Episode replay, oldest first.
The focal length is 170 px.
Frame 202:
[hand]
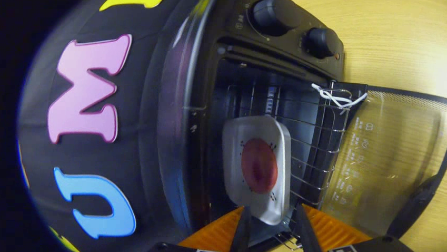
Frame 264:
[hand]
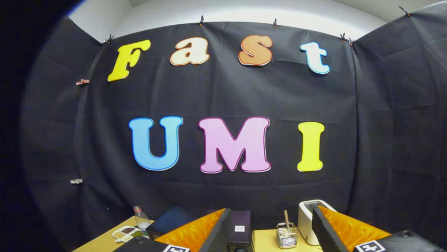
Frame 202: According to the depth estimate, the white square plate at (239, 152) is 234 millimetres from the camera.
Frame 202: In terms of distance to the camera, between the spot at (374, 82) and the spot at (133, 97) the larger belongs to the spot at (133, 97).
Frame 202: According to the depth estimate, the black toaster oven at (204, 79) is 102 millimetres from the camera.
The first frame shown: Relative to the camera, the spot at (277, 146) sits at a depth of 167 millimetres.
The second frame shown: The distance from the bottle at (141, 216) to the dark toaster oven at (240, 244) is 414 millimetres.
